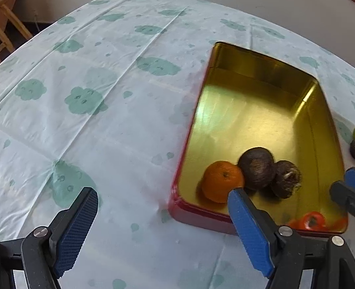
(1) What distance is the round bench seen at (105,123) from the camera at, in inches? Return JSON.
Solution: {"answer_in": 8.5}
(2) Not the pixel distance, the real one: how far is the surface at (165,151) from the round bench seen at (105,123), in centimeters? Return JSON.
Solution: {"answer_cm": 7.5}
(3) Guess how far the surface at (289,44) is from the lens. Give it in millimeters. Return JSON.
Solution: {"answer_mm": 400}
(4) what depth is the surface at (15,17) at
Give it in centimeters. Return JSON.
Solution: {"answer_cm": 62.5}
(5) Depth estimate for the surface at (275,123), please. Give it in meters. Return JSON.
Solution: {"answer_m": 0.245}
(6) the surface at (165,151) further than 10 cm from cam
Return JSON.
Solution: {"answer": true}
